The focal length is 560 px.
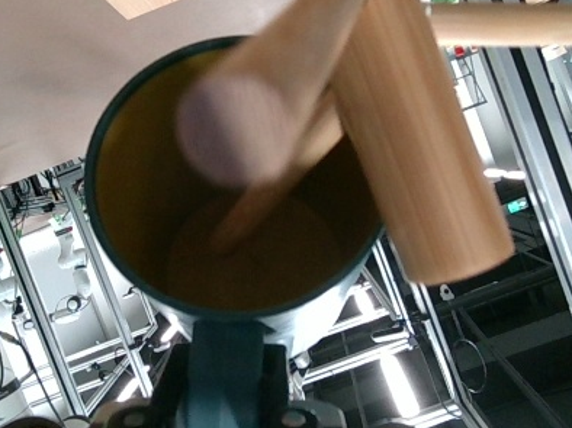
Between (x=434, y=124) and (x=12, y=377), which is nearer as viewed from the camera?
(x=434, y=124)

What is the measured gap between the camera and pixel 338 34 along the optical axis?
108 millimetres

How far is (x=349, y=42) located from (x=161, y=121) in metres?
0.070

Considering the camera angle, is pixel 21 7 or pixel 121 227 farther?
pixel 21 7

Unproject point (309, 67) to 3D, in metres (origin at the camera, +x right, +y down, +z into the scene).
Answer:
(0.004, -0.027, 0.101)

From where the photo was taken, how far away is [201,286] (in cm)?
18.9

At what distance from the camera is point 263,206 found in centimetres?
19.5

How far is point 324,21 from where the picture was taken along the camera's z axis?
0.105 metres

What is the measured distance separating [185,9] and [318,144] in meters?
0.715

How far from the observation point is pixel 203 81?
0.334ft

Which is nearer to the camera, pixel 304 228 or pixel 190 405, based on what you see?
pixel 190 405

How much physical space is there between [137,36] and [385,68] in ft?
2.562

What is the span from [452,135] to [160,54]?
91.8cm

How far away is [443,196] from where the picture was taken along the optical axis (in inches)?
4.49

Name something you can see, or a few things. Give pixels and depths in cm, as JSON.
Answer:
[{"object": "peg", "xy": [272, 105], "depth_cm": 9.6}]

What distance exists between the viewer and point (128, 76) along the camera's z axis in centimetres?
101.8

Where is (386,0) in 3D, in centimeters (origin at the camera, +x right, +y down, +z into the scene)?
(2.0, -4.3, 11.1)

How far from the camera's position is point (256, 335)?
131mm
